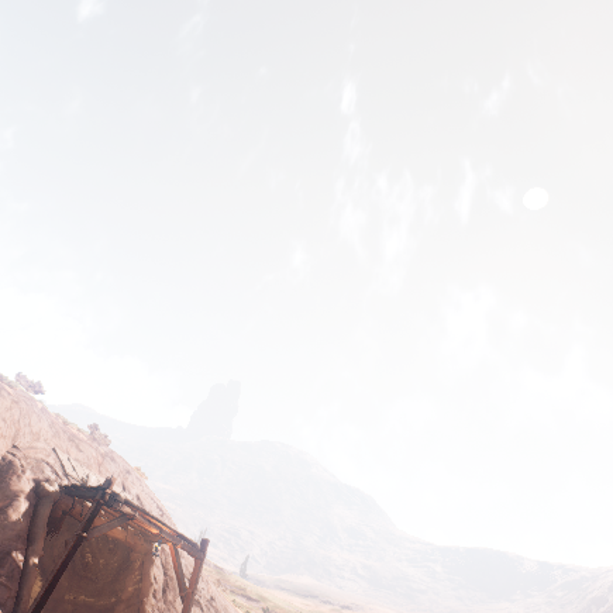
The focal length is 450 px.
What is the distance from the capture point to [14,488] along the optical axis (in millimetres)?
11696

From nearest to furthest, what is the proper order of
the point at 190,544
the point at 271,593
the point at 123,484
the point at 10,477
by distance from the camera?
the point at 10,477
the point at 190,544
the point at 123,484
the point at 271,593

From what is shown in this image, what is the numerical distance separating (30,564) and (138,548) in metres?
4.60

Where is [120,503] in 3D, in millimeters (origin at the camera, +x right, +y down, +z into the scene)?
(-5328, 5625, 12139)

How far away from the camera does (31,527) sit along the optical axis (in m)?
11.7

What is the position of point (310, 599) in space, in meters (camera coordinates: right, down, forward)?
(0.17, 44.53, 67.77)

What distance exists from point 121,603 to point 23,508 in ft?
18.0

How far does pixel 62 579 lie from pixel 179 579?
632 cm

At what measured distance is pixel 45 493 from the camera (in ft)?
40.6

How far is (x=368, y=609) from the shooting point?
221 ft

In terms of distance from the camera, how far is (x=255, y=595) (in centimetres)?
4677

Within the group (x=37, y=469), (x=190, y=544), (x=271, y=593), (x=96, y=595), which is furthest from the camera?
(x=271, y=593)

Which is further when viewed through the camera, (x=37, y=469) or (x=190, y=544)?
(x=190, y=544)

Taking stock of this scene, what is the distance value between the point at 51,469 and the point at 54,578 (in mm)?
3799

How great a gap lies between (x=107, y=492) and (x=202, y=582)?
9254 mm

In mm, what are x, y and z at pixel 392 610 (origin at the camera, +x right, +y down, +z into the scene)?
(13541, 50320, 75234)

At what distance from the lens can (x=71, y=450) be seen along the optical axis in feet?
53.5

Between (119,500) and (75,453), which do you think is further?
(75,453)

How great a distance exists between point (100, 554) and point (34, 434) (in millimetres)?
5119

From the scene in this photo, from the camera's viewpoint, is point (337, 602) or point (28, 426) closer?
point (28, 426)

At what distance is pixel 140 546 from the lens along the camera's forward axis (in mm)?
14985

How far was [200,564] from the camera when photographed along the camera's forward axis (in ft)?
47.4

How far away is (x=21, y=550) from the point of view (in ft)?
35.8
